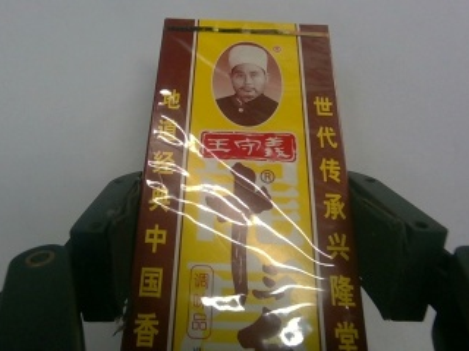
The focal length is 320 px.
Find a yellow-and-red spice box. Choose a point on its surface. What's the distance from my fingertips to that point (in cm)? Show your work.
Where the fingertips would meet: at (238, 199), depth ≈ 11.2 cm
Yellow-and-red spice box: at (245, 277), depth ≈ 7.4 cm
Ahead = object depth − fingertip depth = 7.4 − 11.2 = -3.8 cm
Right of the fingertips ≈ -0.1 cm
Down from the fingertips ≈ 1.5 cm
Distance = √(ahead² + right² + down²) = √((-3.8)² + (-0.1)² + 1.5²) = 4.1 cm
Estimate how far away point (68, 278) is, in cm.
5.4
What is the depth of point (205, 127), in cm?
8.7
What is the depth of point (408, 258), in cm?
6.4
